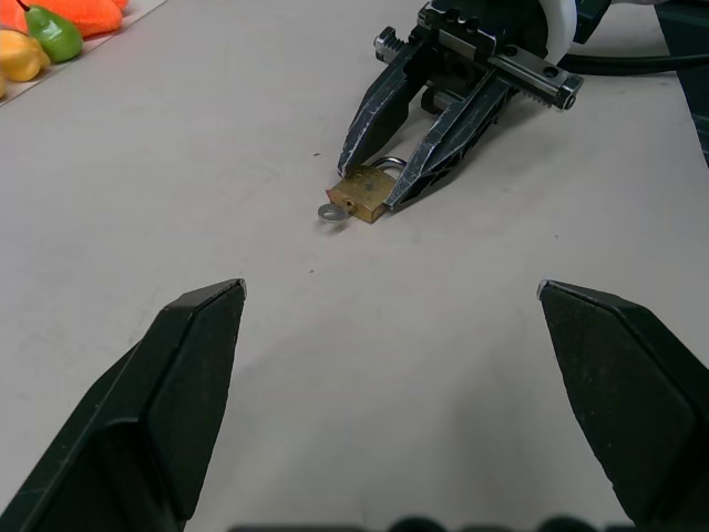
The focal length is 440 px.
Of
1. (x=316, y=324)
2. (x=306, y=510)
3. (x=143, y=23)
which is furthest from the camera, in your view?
(x=143, y=23)

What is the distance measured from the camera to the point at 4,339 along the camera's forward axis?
15.2 cm

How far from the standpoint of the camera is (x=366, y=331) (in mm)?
150

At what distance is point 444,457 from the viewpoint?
12.1cm

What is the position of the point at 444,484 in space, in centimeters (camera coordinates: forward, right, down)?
(11.6, 2.4, 5.8)

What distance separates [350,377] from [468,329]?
1.71 inches

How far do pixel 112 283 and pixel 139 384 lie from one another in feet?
0.402

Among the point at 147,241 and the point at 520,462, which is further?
the point at 147,241

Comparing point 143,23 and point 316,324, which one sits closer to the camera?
point 316,324

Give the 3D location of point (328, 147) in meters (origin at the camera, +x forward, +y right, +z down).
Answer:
(0.222, -0.013, -0.061)

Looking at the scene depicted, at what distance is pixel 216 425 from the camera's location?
8.2 cm

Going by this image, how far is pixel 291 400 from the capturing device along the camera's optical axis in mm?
131

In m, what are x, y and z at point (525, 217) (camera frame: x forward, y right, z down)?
(0.184, 0.072, -0.021)

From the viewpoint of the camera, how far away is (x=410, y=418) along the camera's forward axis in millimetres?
129

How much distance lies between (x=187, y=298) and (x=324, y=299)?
0.080 m

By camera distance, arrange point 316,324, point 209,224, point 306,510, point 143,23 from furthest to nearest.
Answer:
point 143,23, point 209,224, point 316,324, point 306,510

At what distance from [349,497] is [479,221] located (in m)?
0.119

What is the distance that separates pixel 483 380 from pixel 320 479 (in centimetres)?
5.6

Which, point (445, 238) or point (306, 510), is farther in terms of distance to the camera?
point (445, 238)

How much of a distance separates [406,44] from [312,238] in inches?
4.08

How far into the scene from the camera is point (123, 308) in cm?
15.9

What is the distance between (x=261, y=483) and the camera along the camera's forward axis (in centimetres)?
11.3

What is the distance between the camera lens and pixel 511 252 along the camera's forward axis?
17.3cm
